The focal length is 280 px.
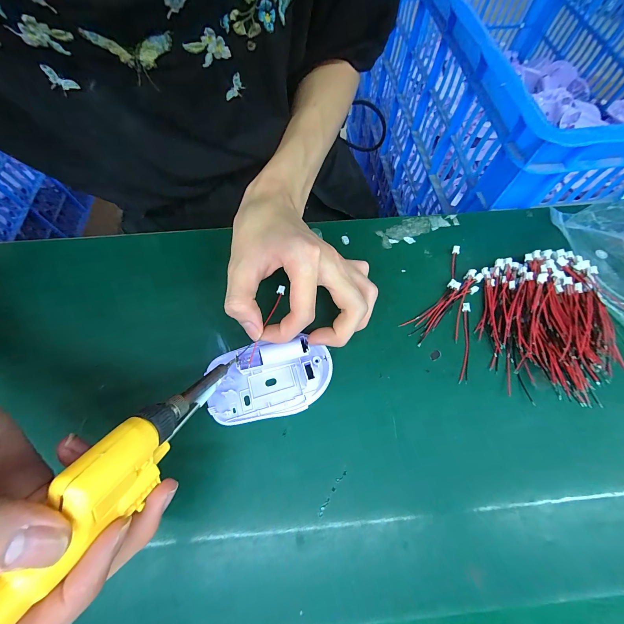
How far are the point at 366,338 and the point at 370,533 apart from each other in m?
0.134

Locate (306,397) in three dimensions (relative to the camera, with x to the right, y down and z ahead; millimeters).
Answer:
(-4, 66, 215)

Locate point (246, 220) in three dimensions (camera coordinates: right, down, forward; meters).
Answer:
(-0.050, -0.069, 0.214)

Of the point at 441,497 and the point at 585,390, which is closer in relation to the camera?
the point at 441,497

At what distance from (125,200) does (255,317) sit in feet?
0.757

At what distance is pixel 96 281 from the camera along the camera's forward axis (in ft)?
0.852

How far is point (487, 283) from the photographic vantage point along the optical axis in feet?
0.824

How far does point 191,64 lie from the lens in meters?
0.218

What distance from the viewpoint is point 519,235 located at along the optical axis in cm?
28.0

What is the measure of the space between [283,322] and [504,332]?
0.182 m

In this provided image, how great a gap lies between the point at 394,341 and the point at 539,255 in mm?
151

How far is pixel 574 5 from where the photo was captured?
0.568m

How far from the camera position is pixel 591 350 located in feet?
0.699

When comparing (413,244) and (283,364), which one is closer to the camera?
(283,364)

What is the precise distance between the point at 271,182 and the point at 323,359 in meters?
0.155

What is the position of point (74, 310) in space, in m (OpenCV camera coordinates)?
(-0.209, -0.001, 0.248)

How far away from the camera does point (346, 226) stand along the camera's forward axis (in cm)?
28.6

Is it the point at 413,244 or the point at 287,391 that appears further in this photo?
the point at 413,244

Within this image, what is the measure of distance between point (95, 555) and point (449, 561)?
0.195 m

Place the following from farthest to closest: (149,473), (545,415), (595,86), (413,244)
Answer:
(595,86), (413,244), (545,415), (149,473)

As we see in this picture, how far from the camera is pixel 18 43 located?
0.621 ft

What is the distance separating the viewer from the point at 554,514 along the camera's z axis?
184 millimetres

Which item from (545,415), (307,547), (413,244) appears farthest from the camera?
(413,244)
